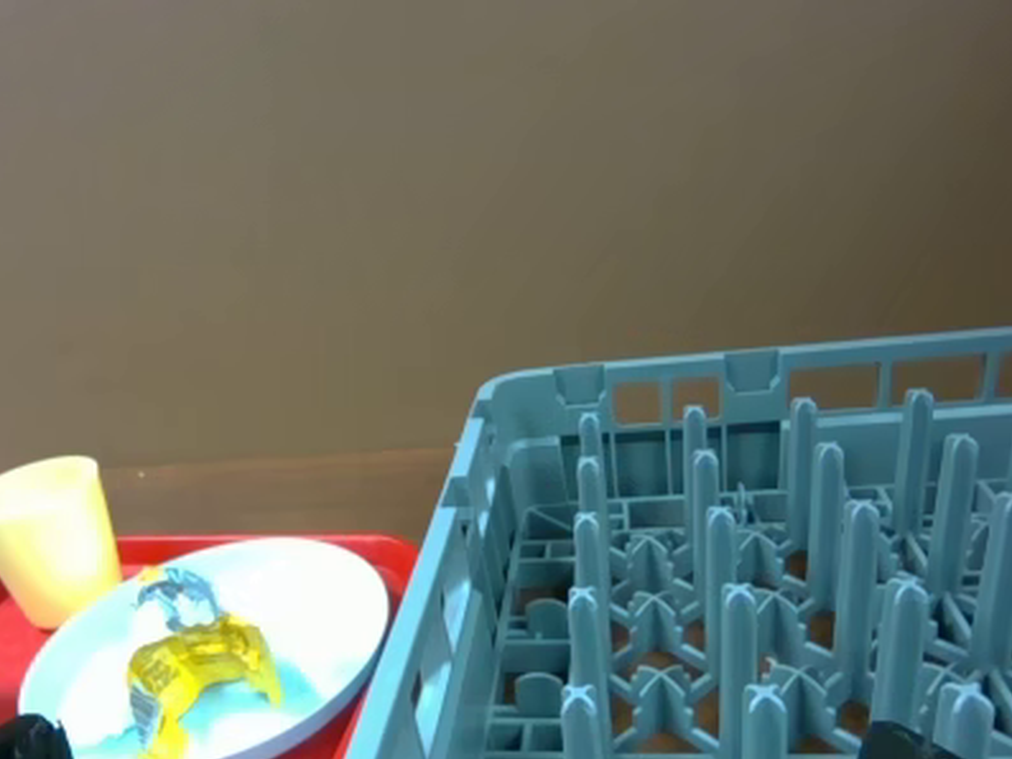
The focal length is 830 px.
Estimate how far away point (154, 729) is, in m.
0.359
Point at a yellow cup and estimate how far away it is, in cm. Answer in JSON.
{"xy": [36, 520], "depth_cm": 44.2}
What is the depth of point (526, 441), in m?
0.470
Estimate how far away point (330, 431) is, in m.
0.671
